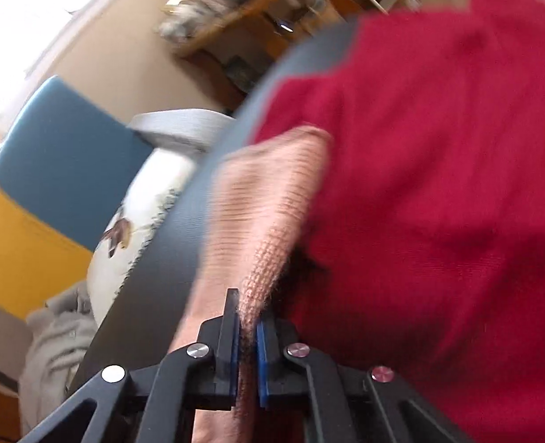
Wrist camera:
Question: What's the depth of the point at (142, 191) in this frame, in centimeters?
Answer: Around 58 cm

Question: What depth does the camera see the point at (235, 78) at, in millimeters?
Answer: Around 1072 mm

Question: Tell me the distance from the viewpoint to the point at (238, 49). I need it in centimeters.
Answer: Around 99 cm

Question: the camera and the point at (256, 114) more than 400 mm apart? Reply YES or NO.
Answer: NO

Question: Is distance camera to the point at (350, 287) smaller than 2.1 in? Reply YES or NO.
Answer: NO

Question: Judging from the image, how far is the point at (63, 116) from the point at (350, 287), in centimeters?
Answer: Around 87 cm

